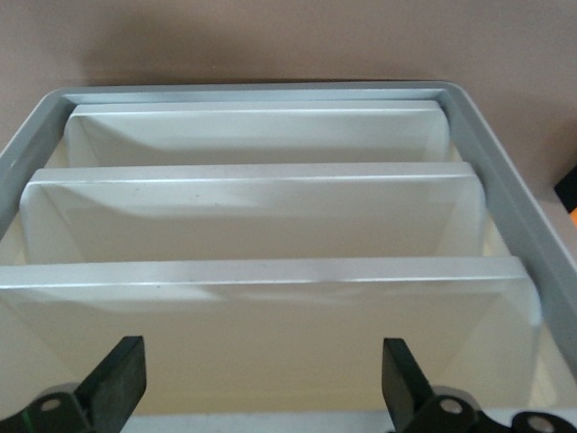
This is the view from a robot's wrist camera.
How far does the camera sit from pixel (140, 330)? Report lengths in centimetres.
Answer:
19.5
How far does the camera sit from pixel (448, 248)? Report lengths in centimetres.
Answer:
24.7
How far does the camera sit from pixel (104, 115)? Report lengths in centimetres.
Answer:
26.7
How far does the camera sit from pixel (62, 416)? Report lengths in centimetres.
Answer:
10.2
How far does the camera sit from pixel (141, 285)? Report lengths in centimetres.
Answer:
17.6
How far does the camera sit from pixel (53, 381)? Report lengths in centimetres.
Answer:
21.3
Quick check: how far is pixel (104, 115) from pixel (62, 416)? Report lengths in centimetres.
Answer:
21.4
